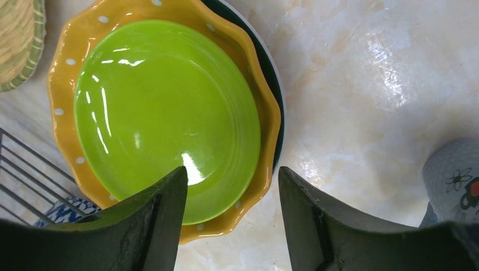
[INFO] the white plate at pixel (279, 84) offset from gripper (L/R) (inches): 1.2 to the right
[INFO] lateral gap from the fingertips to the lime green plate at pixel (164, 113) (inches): 2.1 to the left
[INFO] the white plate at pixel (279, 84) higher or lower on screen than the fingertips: higher
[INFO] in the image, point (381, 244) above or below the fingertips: below
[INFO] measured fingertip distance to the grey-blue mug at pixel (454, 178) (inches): 4.7
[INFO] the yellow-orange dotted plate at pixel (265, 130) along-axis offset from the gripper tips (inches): 1.0
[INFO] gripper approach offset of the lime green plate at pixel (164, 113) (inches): 2.1
